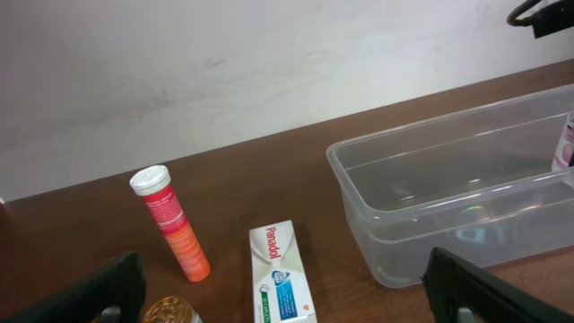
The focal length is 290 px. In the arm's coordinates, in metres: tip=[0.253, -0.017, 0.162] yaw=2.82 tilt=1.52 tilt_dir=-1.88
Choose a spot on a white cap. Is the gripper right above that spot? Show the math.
White cap: at (150, 179)
Spot straight below the gripper: below the image
Gap right in the image ~ -0.129 m
Gap up in the image ~ 0.146 m
Image right, in the arm's axes = (cos(yaw), sin(yaw)) = (cos(2.82), sin(2.82)) = (-0.949, 0.316)
Image up, in the arm's axes = (-sin(yaw), cos(yaw)) = (-0.316, -0.949)
Move = gap right * image right + gap up * image up = -0.129 * (-0.949, 0.316) + 0.146 * (-0.316, -0.949) = (0.076, -0.179) m
Target = tip + move = (0.253, -0.017) + (0.076, -0.179) = (0.329, -0.196) m
Length of the move = sqrt(0.076**2 + (-0.179)**2) = 0.194 m
Lined up (within 0.02 m)? 0.194 >= 0.02, so no
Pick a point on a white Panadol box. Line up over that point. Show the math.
White Panadol box: at (282, 294)
Spot straight below the gripper: below the image
Gap right in the image ~ -0.034 m
Gap up in the image ~ 0.101 m
Image right, in the arm's axes = (cos(yaw), sin(yaw)) = (cos(2.82), sin(2.82)) = (-0.949, 0.316)
Image up, in the arm's axes = (-sin(yaw), cos(yaw)) = (-0.316, -0.949)
Move = gap right * image right + gap up * image up = -0.034 * (-0.949, 0.316) + 0.101 * (-0.316, -0.949) = (0.000, -0.107) m
Target = tip + move = (0.253, -0.017) + (0.000, -0.107) = (0.253, -0.124) m
Length of the move = sqrt(0.000**2 + (-0.107)**2) = 0.107 m
Lined up already (within 0.02 m)? 0.107 >= 0.02, so no
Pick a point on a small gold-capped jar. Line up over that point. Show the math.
Small gold-capped jar: at (170, 310)
Spot straight below the gripper: below the image
Gap right in the image ~ -0.119 m
Gap up in the image ~ 0.077 m
Image right, in the arm's axes = (cos(yaw), sin(yaw)) = (cos(2.82), sin(2.82)) = (-0.949, 0.316)
Image up, in the arm's axes = (-sin(yaw), cos(yaw)) = (-0.316, -0.949)
Move = gap right * image right + gap up * image up = -0.119 * (-0.949, 0.316) + 0.077 * (-0.316, -0.949) = (0.089, -0.111) m
Target = tip + move = (0.253, -0.017) + (0.089, -0.111) = (0.342, -0.128) m
Length of the move = sqrt(0.089**2 + (-0.111)**2) = 0.142 m
Lined up already (within 0.02 m)? 0.142 >= 0.02, so no
